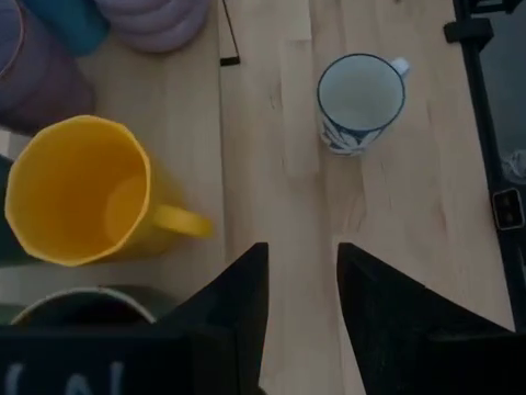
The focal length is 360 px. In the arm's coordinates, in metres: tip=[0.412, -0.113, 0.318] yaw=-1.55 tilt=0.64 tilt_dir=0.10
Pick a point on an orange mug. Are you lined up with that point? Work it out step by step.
Orange mug: pixel (77, 192)
Where the gripper would land, going straight down: (304, 295)
Error right in the image ≈ -0.160 m
Error up in the image ≈ 0.065 m
Image right, in the arm's axes = (cos(yaw), sin(yaw)) = (cos(-1.55), sin(-1.55)) = (0.021, -1.000)
Image up, in the arm's axes = (-sin(yaw), cos(yaw)) = (1.000, 0.021)
Move = error right * image right + error up * image up = -0.160 * (0.021, -1.000) + 0.065 * (1.000, 0.021) = (0.062, 0.161) m
New position = tip + move = (0.412, -0.113) + (0.062, 0.161) = (0.474, 0.048) m
Distance to move = sqrt(0.062^2 + 0.161^2) = 0.173 m
Lined up (within 0.02 m)? 0.173 >= 0.02, so no
